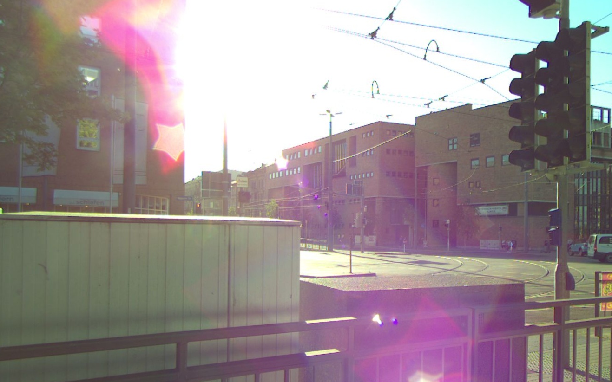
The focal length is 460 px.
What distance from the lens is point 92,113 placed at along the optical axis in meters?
13.8

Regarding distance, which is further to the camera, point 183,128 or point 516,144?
point 183,128

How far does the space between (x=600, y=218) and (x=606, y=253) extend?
40403 millimetres

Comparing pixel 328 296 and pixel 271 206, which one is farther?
pixel 271 206

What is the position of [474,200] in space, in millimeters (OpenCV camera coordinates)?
(25746, 1454, 68481)

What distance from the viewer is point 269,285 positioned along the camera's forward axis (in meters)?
13.4

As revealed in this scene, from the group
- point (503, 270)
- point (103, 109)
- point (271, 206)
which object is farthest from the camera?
point (271, 206)

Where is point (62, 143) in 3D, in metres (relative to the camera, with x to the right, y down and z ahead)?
(-13.06, -2.40, 25.85)

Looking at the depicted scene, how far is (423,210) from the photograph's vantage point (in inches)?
2688

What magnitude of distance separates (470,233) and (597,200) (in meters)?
19.4

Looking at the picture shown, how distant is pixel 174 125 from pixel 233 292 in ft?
61.5

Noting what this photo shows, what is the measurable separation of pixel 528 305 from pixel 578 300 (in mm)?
1697

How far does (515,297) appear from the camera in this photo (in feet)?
35.5

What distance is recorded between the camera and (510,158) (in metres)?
5.29

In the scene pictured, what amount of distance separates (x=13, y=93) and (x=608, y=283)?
1419 centimetres

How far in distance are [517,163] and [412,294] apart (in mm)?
6742

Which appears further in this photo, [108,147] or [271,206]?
[271,206]

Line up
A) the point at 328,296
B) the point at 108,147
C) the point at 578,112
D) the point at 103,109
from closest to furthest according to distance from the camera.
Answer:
the point at 578,112, the point at 328,296, the point at 103,109, the point at 108,147

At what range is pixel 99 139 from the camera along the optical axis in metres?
26.7

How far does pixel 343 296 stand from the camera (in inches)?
433

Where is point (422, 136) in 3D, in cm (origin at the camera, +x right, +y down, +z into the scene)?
(1938, -863, 7596)

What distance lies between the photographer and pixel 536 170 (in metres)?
5.12

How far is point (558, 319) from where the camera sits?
809 cm
